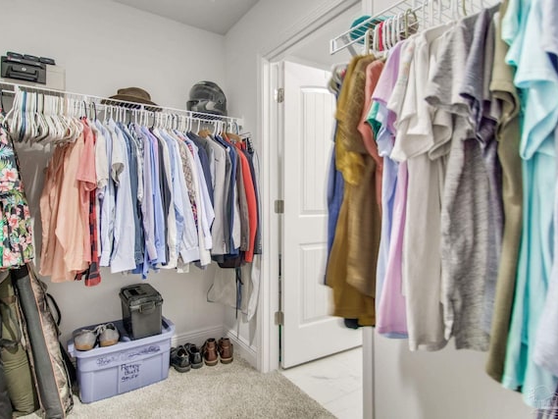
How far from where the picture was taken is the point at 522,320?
58 cm

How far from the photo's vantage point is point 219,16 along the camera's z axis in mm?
2420

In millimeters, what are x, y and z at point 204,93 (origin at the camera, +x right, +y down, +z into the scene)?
(-561, -869, 2326)

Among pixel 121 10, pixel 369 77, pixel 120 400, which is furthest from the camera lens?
pixel 121 10

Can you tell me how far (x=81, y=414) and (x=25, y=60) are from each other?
200cm

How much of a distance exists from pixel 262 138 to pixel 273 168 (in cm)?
22

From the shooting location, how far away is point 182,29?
2.52 meters

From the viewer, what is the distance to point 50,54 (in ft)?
6.63

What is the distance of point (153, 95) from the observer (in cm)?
240

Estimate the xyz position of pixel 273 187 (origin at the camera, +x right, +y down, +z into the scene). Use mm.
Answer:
(-44, -156, 2252)

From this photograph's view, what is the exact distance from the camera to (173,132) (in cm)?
202

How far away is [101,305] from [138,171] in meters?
1.13

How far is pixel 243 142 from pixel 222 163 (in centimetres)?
33

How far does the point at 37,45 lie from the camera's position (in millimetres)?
1981

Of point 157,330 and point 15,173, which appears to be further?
point 157,330

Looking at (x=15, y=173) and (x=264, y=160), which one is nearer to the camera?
(x=15, y=173)

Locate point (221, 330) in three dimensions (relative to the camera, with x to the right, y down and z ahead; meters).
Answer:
(-0.51, 1.06, 2.74)

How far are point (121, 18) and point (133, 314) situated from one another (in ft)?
6.93

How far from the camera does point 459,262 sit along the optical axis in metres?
0.67

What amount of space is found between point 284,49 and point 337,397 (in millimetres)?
2270

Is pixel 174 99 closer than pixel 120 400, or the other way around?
pixel 120 400

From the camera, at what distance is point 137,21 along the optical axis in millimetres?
2326

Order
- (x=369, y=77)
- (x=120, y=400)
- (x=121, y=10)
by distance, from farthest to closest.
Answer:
(x=121, y=10), (x=120, y=400), (x=369, y=77)
